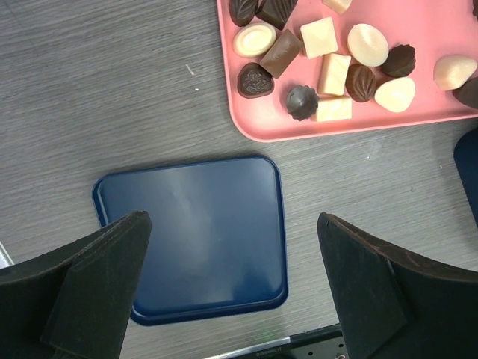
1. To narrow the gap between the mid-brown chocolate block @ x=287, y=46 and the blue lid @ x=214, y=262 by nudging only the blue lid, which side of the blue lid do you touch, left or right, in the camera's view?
Left.
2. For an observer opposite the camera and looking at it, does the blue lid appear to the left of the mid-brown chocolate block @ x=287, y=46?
No.
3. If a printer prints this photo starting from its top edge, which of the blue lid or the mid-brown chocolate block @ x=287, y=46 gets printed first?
The mid-brown chocolate block.
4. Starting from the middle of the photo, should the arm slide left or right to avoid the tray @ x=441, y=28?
Left.
